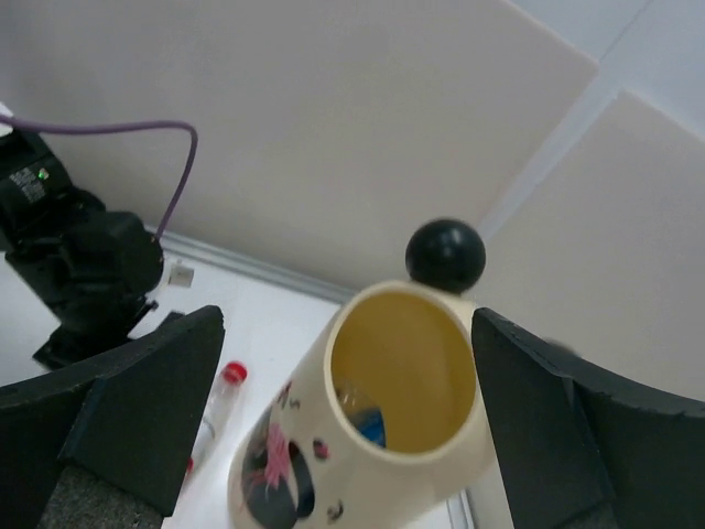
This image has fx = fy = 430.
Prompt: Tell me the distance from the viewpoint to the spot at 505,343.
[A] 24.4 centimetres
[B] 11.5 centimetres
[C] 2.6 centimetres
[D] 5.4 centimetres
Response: [B]

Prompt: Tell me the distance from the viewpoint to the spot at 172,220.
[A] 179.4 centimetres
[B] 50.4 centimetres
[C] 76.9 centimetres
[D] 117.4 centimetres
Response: [C]

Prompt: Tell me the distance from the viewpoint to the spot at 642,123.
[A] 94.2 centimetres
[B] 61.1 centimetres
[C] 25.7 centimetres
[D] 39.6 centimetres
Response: [B]

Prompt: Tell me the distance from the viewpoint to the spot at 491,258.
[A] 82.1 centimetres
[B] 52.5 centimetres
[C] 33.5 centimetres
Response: [A]

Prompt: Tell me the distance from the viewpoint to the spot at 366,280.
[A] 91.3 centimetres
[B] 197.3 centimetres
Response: [A]

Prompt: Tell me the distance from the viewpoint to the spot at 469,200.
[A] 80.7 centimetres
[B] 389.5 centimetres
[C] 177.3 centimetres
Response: [A]

